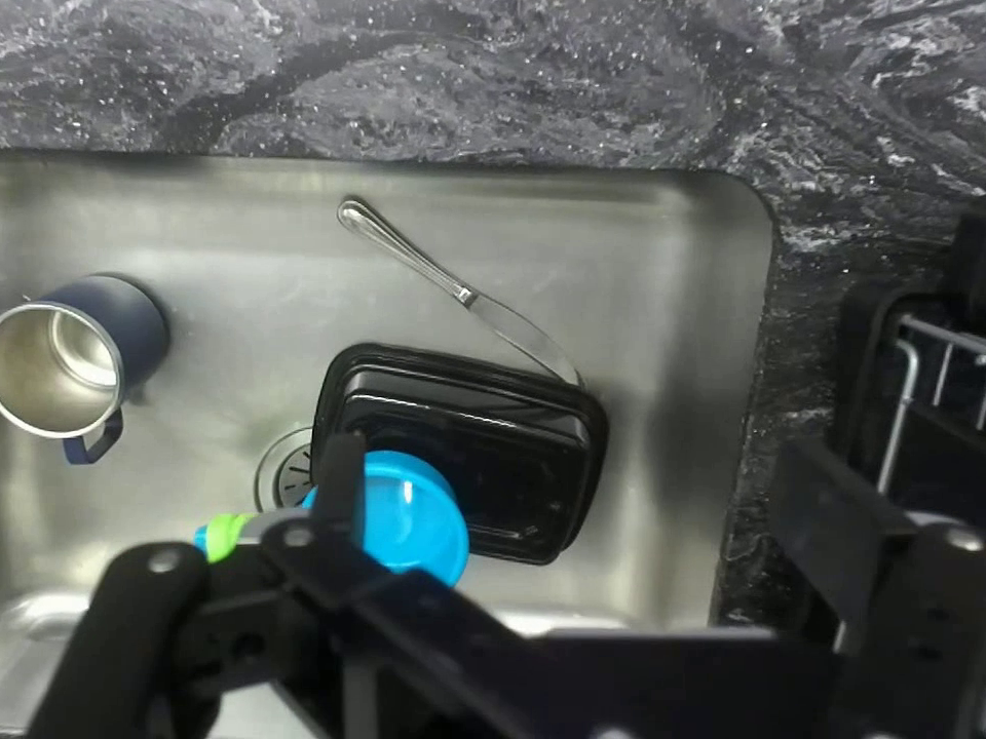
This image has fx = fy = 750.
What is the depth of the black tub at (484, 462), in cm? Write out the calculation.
True size ~ 21.3 cm
Opposite edges: (317, 411), (595, 488)
Apparent size = sqrt((595 - 317)**2 + (488 - 411)**2) = 288 px
Depth = focal length * true size / apparent size = 750 * 21.3 / 288 = 55.5 cm
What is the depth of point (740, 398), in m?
0.448
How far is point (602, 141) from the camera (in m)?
0.377
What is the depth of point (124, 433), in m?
0.591
